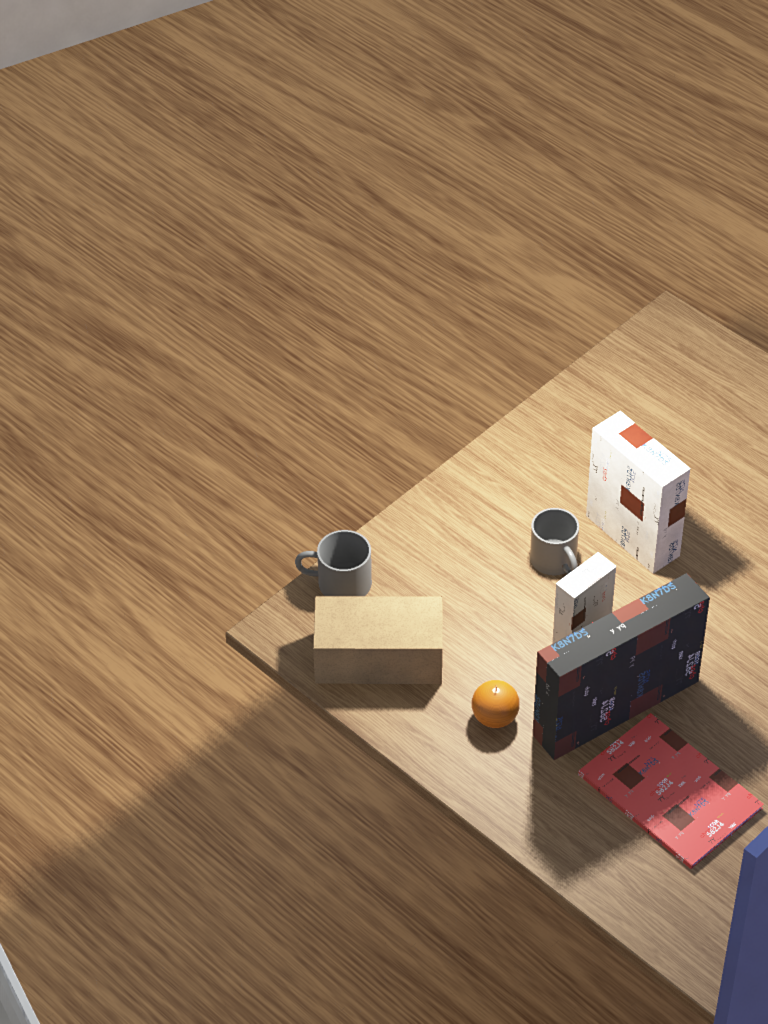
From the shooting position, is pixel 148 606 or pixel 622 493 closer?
pixel 622 493

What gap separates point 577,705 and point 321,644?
0.41 metres

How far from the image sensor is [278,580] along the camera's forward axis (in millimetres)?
4890

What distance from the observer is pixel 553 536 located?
4.03 m

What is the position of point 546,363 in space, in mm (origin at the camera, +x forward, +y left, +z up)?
(5278, -345, 315)

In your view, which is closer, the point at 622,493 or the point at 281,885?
the point at 622,493

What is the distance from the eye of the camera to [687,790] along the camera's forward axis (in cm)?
369.3

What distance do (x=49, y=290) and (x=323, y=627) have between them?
1878mm

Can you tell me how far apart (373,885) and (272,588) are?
2.347 ft

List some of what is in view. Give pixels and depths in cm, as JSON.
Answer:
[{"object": "mug", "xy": [554, 541], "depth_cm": 402.7}]

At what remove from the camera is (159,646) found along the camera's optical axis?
4.78 m

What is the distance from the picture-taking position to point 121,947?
4.34 meters

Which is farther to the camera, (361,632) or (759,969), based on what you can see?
(361,632)

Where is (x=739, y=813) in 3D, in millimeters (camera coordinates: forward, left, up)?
(3665, -524, -444)

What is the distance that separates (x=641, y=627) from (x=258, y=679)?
49.26 inches

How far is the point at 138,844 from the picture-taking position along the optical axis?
14.710 feet

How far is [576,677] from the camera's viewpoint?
3.62m

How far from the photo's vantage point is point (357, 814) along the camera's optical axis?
4.52 m
